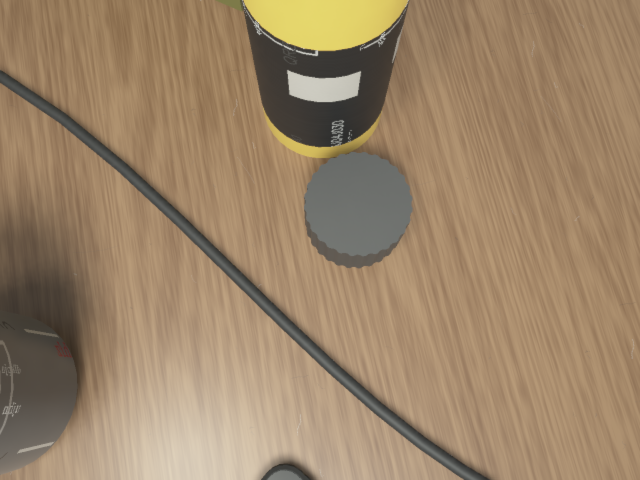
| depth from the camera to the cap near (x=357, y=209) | 27.0 centimeters |
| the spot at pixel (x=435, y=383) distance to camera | 28.1 centimeters |
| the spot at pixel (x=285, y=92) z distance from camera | 24.6 centimeters |
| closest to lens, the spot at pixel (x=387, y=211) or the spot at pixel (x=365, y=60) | the spot at pixel (x=365, y=60) |
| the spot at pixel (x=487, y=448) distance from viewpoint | 27.5 centimeters |
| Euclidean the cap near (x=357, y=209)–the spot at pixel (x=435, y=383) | 9.1 centimeters |
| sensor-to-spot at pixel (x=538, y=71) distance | 31.9 centimeters |
